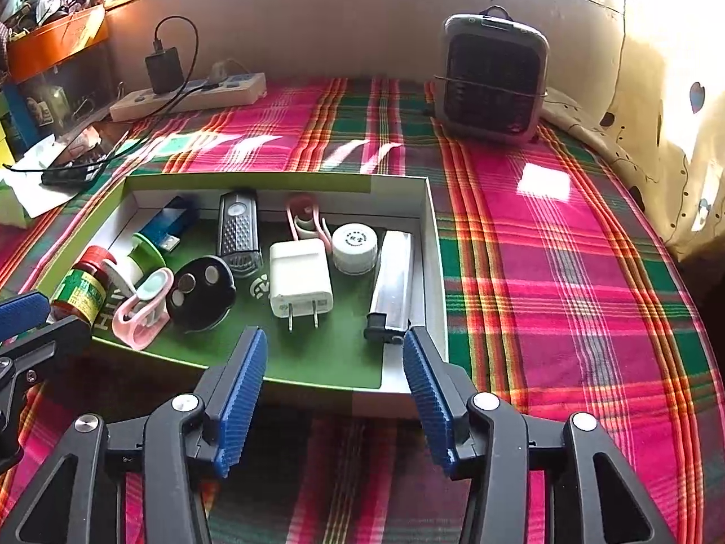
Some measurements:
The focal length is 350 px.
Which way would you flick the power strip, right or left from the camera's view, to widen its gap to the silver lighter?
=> left
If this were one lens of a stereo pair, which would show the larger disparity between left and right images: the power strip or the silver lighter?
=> the silver lighter
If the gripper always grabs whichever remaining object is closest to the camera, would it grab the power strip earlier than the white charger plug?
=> no
